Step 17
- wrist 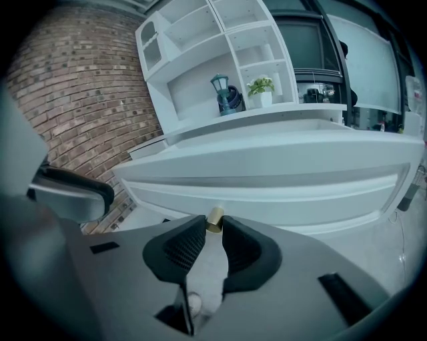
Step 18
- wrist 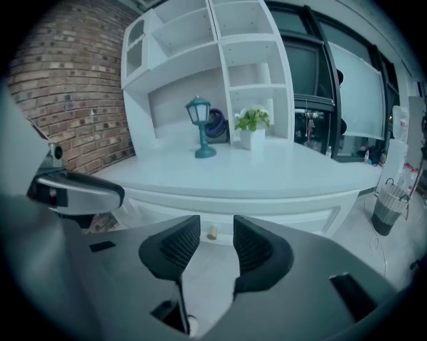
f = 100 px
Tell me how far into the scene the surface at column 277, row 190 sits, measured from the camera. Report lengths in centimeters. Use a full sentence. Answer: The camera is separated from the surface at column 277, row 190 by 13.5 centimeters.
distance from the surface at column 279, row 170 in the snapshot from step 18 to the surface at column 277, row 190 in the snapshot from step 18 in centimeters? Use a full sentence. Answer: From the surface at column 279, row 170 in the snapshot from step 18 to the surface at column 277, row 190 in the snapshot from step 18 it is 6.8 centimeters.
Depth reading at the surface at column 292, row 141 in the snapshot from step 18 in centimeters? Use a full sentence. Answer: The camera is separated from the surface at column 292, row 141 in the snapshot from step 18 by 39.5 centimeters.
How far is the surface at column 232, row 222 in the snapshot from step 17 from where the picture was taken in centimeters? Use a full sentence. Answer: Along the camera's viewing axis, the surface at column 232, row 222 in the snapshot from step 17 is 8.6 centimeters out.
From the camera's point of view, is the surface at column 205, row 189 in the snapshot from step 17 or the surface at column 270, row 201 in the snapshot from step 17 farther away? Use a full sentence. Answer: When the surface at column 270, row 201 in the snapshot from step 17 and the surface at column 205, row 189 in the snapshot from step 17 are compared by camera distance, the farther is the surface at column 205, row 189 in the snapshot from step 17.
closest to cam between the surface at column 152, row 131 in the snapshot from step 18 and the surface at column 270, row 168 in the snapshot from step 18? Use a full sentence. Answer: From the camera's viewpoint, the closer of the surface at column 152, row 131 in the snapshot from step 18 and the surface at column 270, row 168 in the snapshot from step 18 is the surface at column 270, row 168 in the snapshot from step 18.
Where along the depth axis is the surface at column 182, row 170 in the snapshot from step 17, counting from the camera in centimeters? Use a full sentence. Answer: The range from the camera to the surface at column 182, row 170 in the snapshot from step 17 is 11.8 centimeters.
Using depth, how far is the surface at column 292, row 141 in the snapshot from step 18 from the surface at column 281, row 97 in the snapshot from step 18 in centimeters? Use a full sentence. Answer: The surface at column 281, row 97 in the snapshot from step 18 lies at a distance from the surface at column 292, row 141 in the snapshot from step 18 of about 22.6 centimeters.
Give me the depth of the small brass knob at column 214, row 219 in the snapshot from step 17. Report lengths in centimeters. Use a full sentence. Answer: The small brass knob at column 214, row 219 in the snapshot from step 17 appears at a camera distance of 10.5 centimeters.
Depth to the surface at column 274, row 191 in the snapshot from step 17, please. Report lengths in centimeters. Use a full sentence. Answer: The camera depth at the surface at column 274, row 191 in the snapshot from step 17 is 9.7 centimeters.
